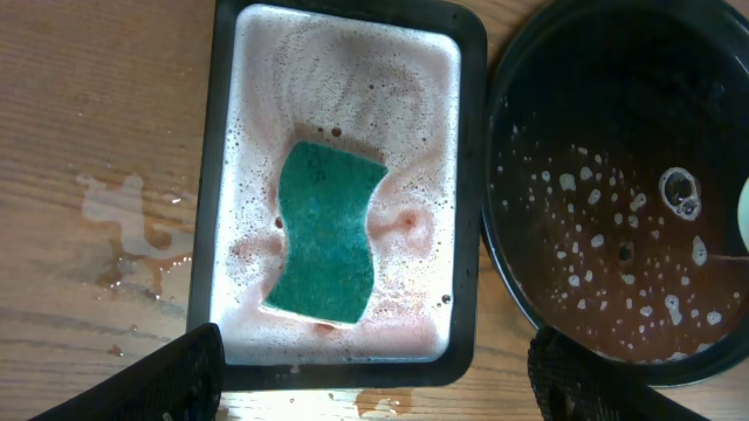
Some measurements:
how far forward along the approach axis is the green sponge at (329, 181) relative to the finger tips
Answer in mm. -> Around 179 mm forward.
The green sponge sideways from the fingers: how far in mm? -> 34 mm left to line up with the green sponge.
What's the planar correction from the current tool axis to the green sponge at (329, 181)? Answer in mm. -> To line the gripper up with the green sponge at (329, 181) in its own frame, it should move 34 mm left and 27 mm down.
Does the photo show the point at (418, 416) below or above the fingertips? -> The point at (418, 416) appears below the fingertips in the photo.
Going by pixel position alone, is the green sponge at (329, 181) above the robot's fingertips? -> Yes.
